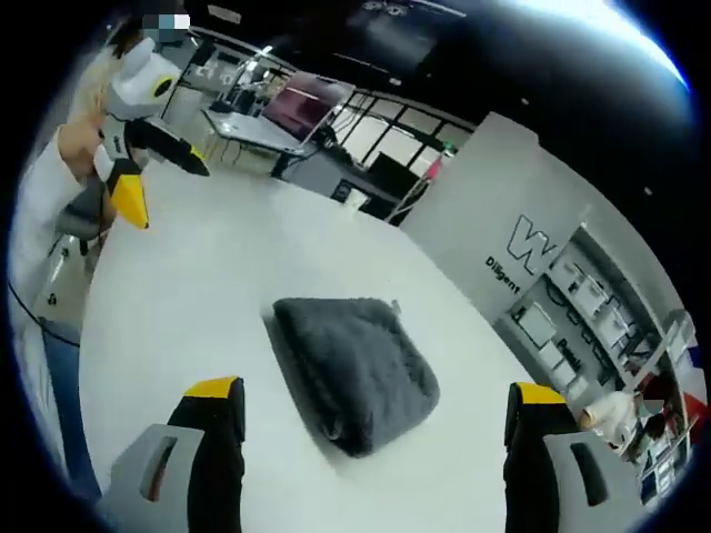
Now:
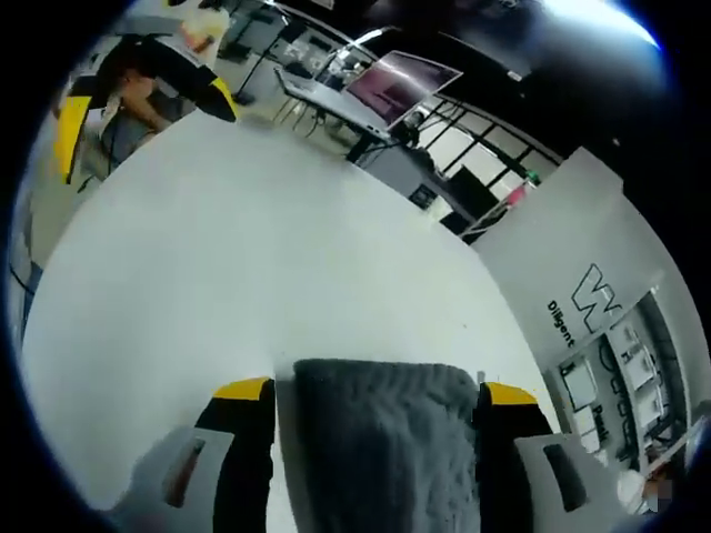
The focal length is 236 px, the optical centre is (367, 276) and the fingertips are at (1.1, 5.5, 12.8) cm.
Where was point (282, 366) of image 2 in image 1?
[265, 309]
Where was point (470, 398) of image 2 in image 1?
[385, 315]
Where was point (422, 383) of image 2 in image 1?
[352, 310]
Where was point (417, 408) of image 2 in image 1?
[353, 325]
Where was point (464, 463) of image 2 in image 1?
[396, 357]
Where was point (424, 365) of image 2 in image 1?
[351, 301]
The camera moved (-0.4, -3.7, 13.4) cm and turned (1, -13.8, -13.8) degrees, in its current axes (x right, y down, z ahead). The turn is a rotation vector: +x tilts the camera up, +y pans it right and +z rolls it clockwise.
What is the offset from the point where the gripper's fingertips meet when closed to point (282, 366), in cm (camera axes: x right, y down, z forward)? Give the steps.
In image 1: (265, 309)
Lens distortion: too large to triangulate
Depth by eye ~ 16.3 cm
Right of the camera ~ -6.5 cm
Down from the camera ~ 6.9 cm
Offset = (right, down, depth) - fingertips = (-6.5, 6.9, 16.3) - (1.1, 5.5, 12.8) = (-7.6, 1.4, 3.5) cm
Between the fingers? no
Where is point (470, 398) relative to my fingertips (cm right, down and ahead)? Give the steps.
In image 1: (385, 315)
Lens distortion: too large to triangulate
Depth by eye ~ 19.3 cm
Right of the camera ~ 10.0 cm
Down from the camera ~ 11.9 cm
Offset = (right, down, depth) - fingertips = (10.0, 11.9, 19.3) - (1.1, 5.5, 12.8) = (8.9, 6.4, 6.5) cm
Between the fingers? no
